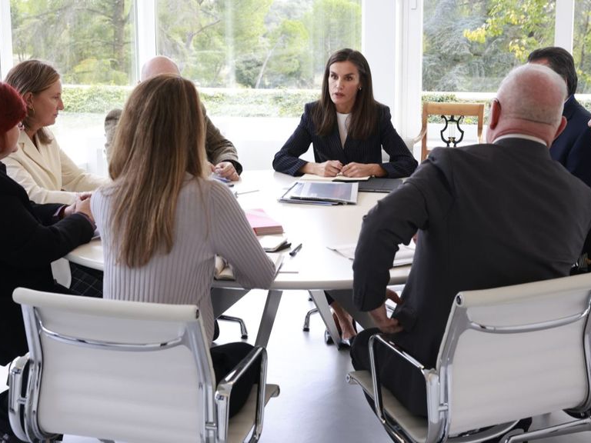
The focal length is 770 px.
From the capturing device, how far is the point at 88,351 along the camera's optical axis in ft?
5.56

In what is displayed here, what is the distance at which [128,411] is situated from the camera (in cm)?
173

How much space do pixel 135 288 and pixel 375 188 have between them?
5.56 feet

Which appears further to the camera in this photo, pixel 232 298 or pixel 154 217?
pixel 232 298

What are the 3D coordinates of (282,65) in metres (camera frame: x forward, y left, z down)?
(6.62, 0.11, -1.34)

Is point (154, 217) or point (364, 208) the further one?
point (364, 208)

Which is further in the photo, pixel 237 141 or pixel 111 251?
pixel 237 141

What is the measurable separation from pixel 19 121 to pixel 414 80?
4.59 meters

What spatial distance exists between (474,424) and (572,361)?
0.30 m

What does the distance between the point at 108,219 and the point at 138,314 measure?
1.50 ft

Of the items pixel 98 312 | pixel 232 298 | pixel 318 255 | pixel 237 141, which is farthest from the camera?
pixel 237 141

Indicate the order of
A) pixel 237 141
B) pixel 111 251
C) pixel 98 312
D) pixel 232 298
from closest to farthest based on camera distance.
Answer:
1. pixel 98 312
2. pixel 111 251
3. pixel 232 298
4. pixel 237 141

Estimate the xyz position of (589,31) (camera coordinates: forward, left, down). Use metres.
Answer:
(6.20, -2.37, -1.53)

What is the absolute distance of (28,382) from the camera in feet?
5.78

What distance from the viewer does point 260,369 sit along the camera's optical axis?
1899 mm

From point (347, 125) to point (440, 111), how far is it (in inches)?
64.3

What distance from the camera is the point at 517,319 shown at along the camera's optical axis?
174 centimetres

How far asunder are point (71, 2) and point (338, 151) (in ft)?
8.90

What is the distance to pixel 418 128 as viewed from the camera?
21.4 ft

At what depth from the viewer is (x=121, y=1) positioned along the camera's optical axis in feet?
20.4

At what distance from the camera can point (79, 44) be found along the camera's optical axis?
5818 millimetres

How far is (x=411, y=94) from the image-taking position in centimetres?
647

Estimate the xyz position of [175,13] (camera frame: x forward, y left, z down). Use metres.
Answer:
(6.53, 1.02, -1.76)
